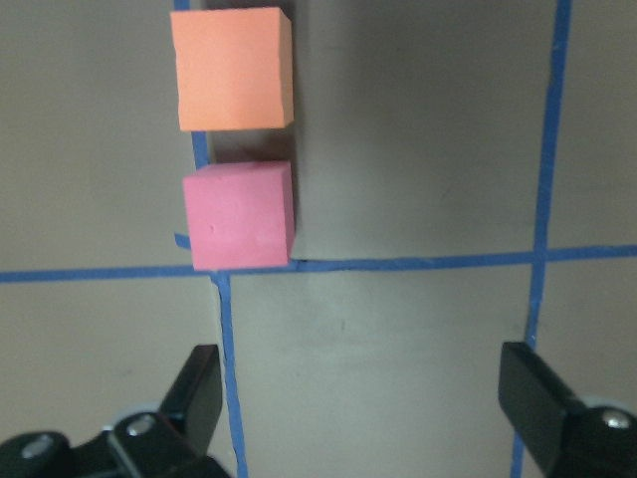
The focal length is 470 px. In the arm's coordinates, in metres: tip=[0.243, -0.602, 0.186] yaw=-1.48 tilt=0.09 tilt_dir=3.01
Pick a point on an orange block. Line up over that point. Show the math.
Orange block: pixel (233, 52)
Spot straight below the gripper: (353, 217)
Error right in the image: about -0.065 m
Error up in the image: about 0.107 m
Image right, in the arm's axes = (cos(yaw), sin(yaw)) = (cos(-1.48), sin(-1.48)) = (0.091, -0.996)
Image up, in the arm's axes = (-sin(yaw), cos(yaw)) = (0.996, 0.091)
Move = error right * image right + error up * image up = -0.065 * (0.091, -0.996) + 0.107 * (0.996, 0.091) = (0.101, 0.074) m
Target = tip + move = (0.243, -0.602) + (0.101, 0.074) = (0.344, -0.528) m
Length of the move = sqrt(0.101^2 + 0.074^2) = 0.125 m
Already lined up (within 0.02 m)? 0.125 >= 0.02, so no
